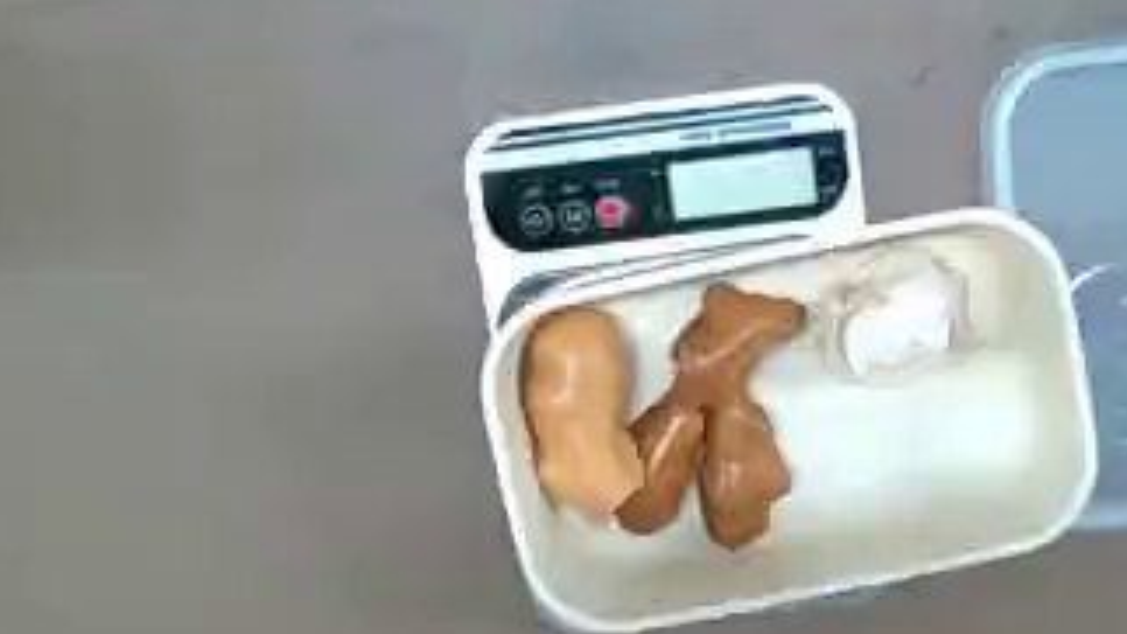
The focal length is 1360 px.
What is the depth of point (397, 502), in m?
0.553
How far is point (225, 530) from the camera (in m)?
0.555
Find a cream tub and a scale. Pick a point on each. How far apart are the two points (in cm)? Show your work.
Cream tub: pixel (988, 474), depth ≈ 50.0 cm
Scale: pixel (663, 176), depth ≈ 51.5 cm
Gap across the image ≈ 16.4 cm
Depth gap = 51.5 - 50.0 = 1.5 cm
Straight-line distance = sqrt(gap across the image^2 + depth gap^2) = sqrt(16.4^2 + 1.5^2) = 16.5 cm
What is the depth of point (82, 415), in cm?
54.8
